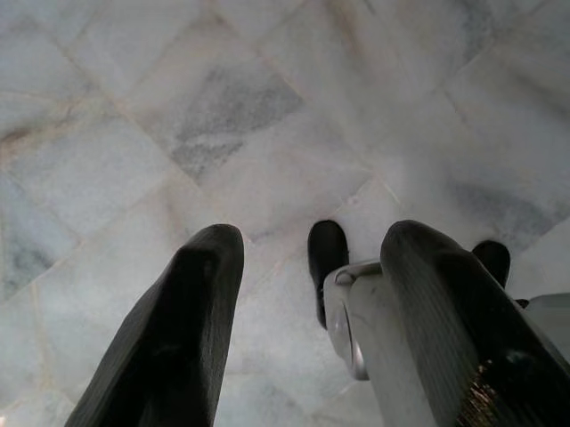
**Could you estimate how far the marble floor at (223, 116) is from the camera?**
66.8 centimetres

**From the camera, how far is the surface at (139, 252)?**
68.3 centimetres

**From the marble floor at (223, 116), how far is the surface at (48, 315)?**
51.2 centimetres

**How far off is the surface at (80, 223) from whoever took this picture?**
68.7 centimetres

